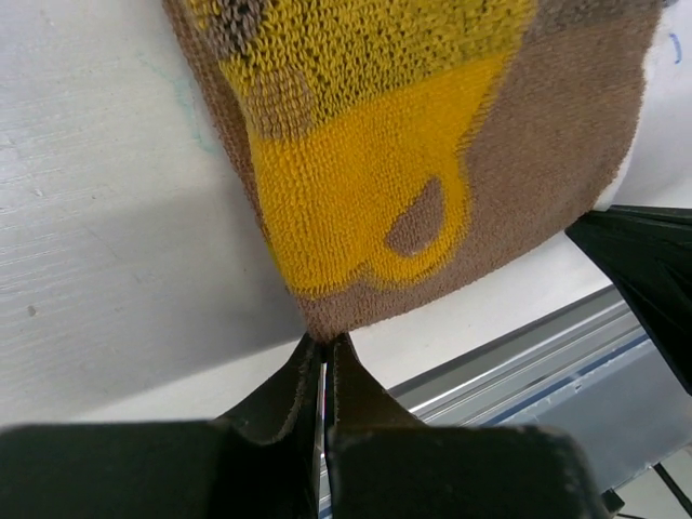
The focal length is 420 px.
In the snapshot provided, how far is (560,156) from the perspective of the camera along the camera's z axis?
0.132 meters

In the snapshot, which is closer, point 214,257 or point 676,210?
point 214,257

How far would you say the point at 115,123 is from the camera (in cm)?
8.9

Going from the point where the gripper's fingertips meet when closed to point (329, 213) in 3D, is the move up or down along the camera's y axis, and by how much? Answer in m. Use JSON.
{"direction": "up", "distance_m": 0.037}

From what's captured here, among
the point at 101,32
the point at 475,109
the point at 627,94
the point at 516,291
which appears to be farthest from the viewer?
the point at 516,291

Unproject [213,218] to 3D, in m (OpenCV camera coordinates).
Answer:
(-0.037, -0.012, 0.112)

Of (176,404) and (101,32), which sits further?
(176,404)

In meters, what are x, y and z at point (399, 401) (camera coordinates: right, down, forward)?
(0.023, 0.069, 0.211)

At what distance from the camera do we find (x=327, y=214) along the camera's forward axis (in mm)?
104

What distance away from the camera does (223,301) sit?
0.422 feet

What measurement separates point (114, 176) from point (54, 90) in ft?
0.066

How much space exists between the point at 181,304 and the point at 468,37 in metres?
0.103

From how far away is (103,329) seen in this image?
0.381 ft

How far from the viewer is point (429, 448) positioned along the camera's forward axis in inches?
1.29

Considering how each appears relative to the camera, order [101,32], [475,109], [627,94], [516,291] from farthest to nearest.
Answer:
[516,291] → [627,94] → [475,109] → [101,32]

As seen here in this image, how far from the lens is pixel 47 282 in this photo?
0.102 m

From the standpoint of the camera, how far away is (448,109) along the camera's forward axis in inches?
4.11

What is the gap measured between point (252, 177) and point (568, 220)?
0.391ft

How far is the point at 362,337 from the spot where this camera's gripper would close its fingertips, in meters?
0.026

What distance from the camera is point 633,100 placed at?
0.132 metres

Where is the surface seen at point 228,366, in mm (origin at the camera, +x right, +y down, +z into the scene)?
(-43, 36, 146)

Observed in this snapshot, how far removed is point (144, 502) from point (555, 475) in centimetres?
3.0

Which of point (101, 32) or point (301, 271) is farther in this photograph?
point (301, 271)

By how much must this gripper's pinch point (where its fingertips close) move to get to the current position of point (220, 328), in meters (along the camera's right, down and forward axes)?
(-0.034, -0.004, -0.014)

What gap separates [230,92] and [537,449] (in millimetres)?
86

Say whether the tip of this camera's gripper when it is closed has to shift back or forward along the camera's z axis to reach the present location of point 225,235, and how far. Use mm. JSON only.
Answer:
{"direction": "back", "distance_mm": 32}

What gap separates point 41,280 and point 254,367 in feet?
0.238
